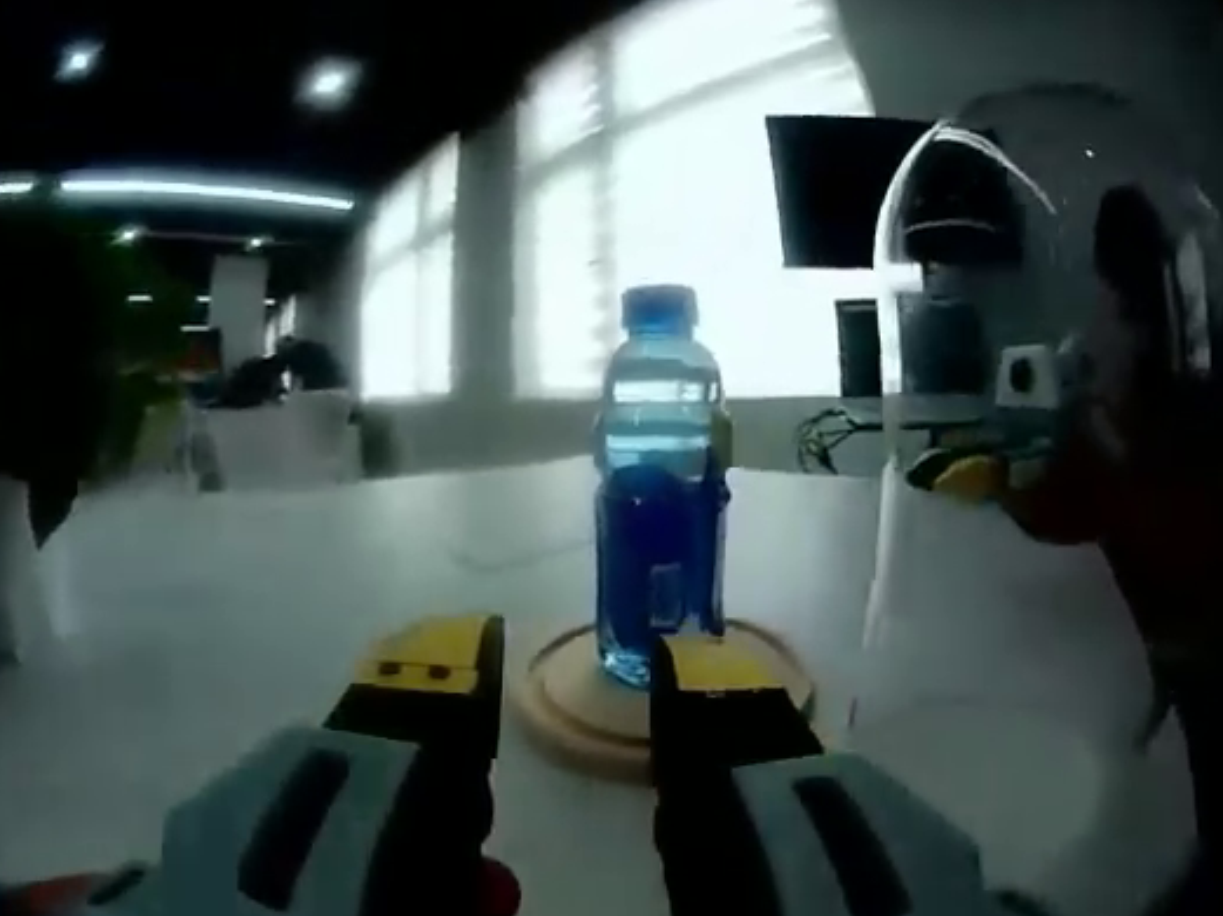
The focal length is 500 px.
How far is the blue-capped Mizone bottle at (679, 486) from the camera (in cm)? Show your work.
Physical size ≈ 6.4 cm
Edge pixels: (597, 486), (726, 486)
Size in the image = 726 - 597 = 129 px
Depth = focal length * physical size / size in the image = 500 * 6.4 / 129 = 24.8 cm
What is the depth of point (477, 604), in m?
0.404
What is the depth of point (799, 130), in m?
0.934
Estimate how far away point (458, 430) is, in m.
2.893
